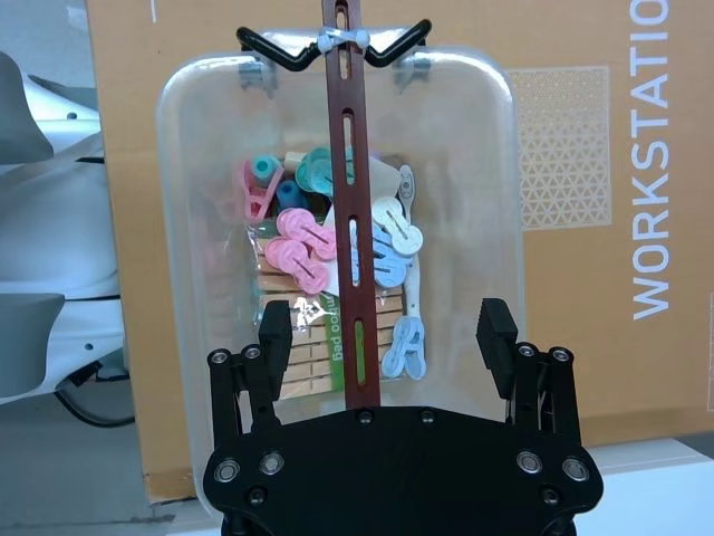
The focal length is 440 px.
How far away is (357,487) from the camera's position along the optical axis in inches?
4.11

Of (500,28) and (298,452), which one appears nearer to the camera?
(298,452)

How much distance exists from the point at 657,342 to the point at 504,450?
1.369ft

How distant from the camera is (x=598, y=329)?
42.7 centimetres

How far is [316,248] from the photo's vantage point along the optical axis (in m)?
0.336

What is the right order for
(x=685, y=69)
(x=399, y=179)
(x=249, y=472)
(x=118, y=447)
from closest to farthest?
(x=249, y=472)
(x=399, y=179)
(x=685, y=69)
(x=118, y=447)

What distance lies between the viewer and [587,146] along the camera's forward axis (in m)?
0.410

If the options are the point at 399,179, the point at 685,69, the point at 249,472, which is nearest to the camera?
the point at 249,472

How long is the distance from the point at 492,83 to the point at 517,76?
0.635ft

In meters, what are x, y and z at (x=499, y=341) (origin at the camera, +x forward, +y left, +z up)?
(0.159, -0.052, -0.026)

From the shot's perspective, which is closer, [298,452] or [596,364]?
[298,452]

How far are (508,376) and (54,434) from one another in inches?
40.06

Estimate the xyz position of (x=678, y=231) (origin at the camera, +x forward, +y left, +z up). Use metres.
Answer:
(0.425, -0.318, 0.036)

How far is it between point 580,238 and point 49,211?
1.858 ft

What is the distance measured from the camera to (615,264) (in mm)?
423

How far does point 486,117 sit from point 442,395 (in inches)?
9.59

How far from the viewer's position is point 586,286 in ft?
1.386

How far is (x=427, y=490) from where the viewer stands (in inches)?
4.07

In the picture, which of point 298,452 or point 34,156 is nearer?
point 298,452

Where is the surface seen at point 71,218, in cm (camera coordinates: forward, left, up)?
(49.5, 32.3, 5.7)

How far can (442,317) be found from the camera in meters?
0.406

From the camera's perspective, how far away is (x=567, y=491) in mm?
102

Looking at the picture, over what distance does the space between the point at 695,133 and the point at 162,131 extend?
0.475 metres
